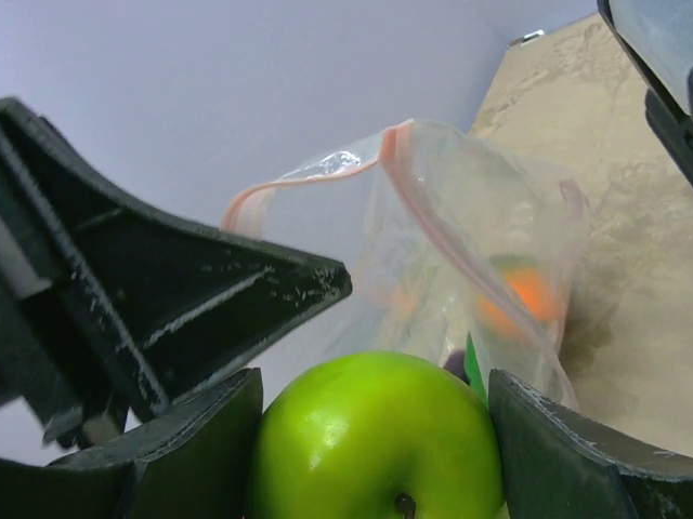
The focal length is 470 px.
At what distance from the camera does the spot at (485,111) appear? The camera is 63.0 centimeters from the spot at (485,111).
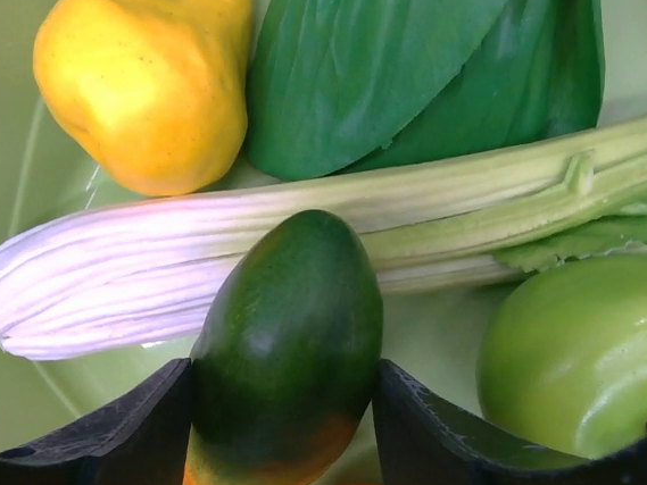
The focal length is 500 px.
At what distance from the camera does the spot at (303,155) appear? The camera is 16.7 centimeters from the spot at (303,155).
